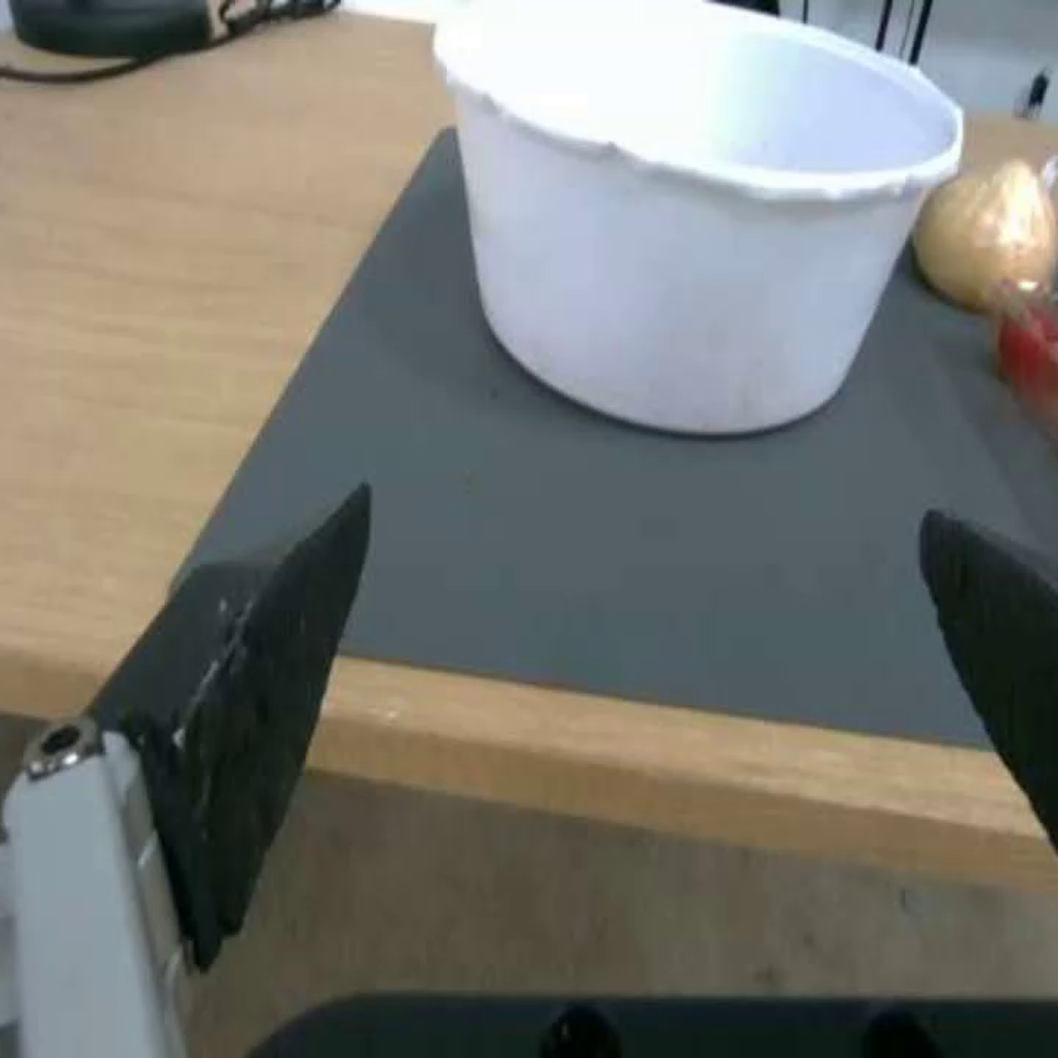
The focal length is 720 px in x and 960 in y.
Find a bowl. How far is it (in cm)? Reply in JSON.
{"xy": [704, 252], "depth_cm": 25.2}
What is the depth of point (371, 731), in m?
0.208
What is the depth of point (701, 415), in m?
0.295
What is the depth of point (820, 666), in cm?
23.4
